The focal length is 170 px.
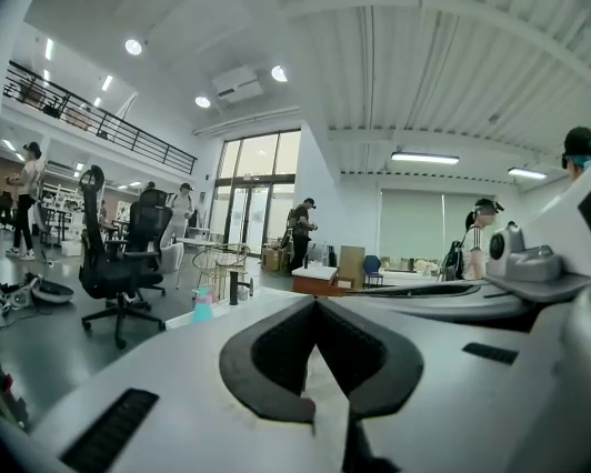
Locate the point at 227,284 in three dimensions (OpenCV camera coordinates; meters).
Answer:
(-1.026, 0.735, 2.439)

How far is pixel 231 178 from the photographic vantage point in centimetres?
558.7

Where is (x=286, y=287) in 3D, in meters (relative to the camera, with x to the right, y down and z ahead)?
(-0.164, 0.856, 2.806)

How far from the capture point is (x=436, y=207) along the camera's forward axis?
340.3cm

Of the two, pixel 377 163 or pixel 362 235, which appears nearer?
pixel 377 163

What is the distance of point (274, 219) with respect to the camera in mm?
4986

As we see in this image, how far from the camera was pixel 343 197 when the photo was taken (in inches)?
160.35

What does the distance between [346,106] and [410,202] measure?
3.090m

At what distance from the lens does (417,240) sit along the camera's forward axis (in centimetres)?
357.0

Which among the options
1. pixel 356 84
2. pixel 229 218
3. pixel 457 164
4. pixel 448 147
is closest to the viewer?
pixel 356 84

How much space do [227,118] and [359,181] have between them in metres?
5.163

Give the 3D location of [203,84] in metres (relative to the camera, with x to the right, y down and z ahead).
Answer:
(-3.119, -4.760, 3.813)

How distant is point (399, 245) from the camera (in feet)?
12.163

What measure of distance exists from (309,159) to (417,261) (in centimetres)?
396.5

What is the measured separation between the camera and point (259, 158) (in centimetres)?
530.8

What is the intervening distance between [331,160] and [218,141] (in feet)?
16.981

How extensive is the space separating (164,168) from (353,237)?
631.3 centimetres

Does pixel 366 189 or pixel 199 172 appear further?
pixel 199 172

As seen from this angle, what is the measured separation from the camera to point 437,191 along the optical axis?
3.340 metres

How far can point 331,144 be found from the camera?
97.65 inches

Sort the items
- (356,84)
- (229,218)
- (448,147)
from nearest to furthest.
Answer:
1. (356,84)
2. (448,147)
3. (229,218)

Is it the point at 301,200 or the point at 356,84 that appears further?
the point at 301,200

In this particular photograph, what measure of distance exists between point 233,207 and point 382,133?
4.905 metres
